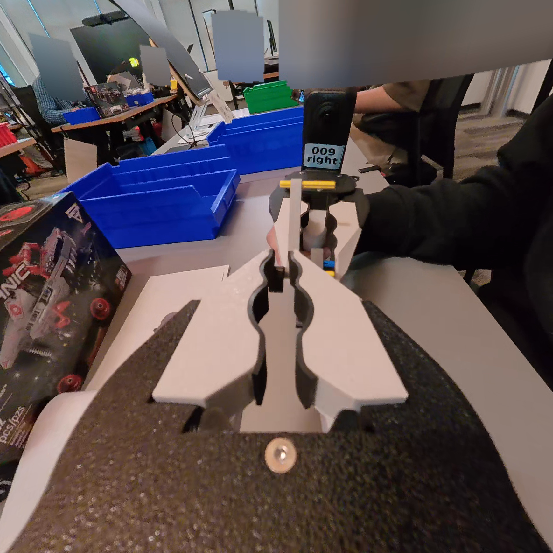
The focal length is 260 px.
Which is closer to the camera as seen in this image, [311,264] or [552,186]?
[311,264]

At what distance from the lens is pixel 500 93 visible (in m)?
2.807

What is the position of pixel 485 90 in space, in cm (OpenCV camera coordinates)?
(249.5, -220.9, 302.0)

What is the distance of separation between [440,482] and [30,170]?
6117mm

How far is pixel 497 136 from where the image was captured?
2482mm

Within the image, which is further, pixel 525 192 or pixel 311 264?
pixel 525 192

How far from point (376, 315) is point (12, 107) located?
526.8 centimetres

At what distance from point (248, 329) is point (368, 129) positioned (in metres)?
1.139

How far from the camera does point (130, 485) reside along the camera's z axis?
4.6 centimetres

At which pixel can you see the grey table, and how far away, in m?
(423, 297), 0.284 m

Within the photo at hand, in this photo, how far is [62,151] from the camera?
3.286 m

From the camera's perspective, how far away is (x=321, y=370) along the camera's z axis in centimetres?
7.0

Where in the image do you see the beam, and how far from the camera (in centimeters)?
(294, 218), 16.6 centimeters

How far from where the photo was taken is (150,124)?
361.5cm

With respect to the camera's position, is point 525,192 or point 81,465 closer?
point 81,465

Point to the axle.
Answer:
(308, 184)

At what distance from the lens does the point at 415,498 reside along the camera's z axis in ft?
0.143

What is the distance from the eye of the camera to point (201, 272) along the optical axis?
1.275 ft

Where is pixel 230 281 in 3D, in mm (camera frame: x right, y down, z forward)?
(-19, 2, 108)

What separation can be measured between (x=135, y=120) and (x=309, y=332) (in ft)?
11.987
